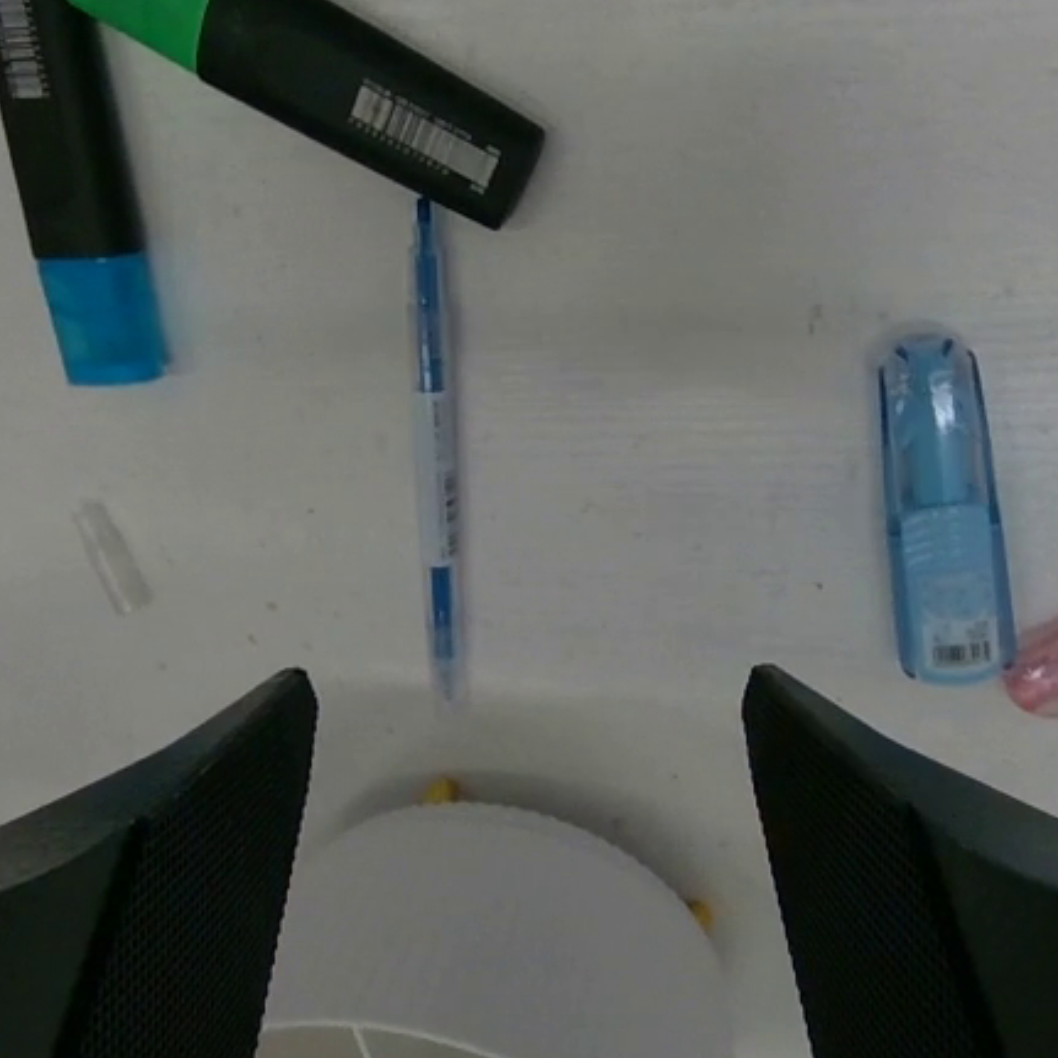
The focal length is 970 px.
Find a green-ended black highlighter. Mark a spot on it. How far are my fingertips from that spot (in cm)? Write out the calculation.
Where the fingertips would meet: at (530, 674), depth ≈ 14.9 cm
Green-ended black highlighter: at (229, 15), depth ≈ 19.7 cm
Ahead = object depth − fingertip depth = 19.7 − 14.9 = 4.8 cm
Right of the fingertips ≈ -6.2 cm
Down from the fingertips ≈ -13.0 cm
Total distance = √(ahead² + right² + down²) = √(4.8² + (-6.2)² + (-13.0)²) = 15.2 cm
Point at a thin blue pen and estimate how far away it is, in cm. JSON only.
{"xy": [430, 327], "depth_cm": 23.2}
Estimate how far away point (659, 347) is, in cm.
22.5
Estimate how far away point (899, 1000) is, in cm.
9.0
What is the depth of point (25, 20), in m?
0.208
